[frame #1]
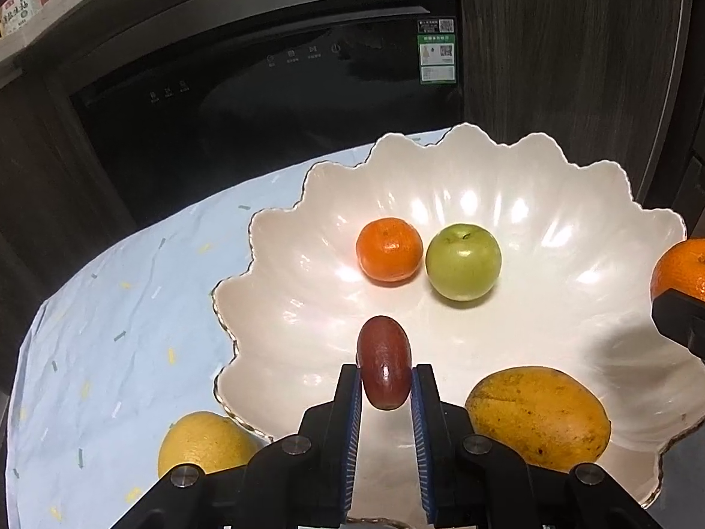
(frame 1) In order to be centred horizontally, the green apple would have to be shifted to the left.
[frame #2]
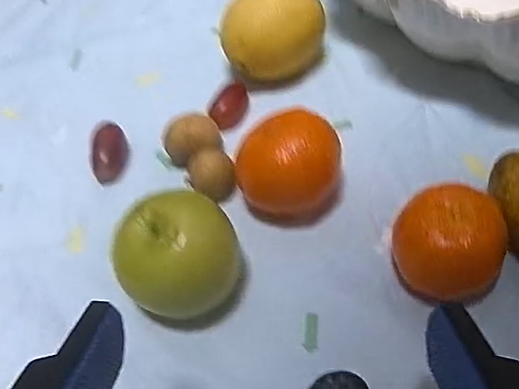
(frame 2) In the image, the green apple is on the left.
